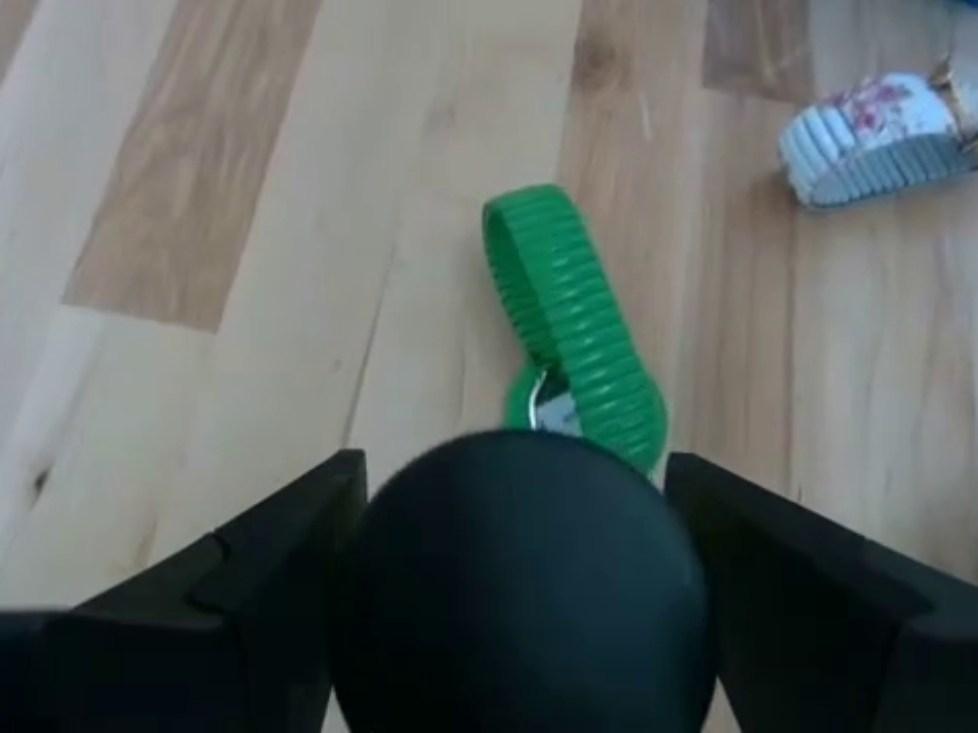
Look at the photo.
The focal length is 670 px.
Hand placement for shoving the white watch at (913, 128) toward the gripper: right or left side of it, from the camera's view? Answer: right
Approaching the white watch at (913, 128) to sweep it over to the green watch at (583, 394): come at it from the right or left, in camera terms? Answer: right
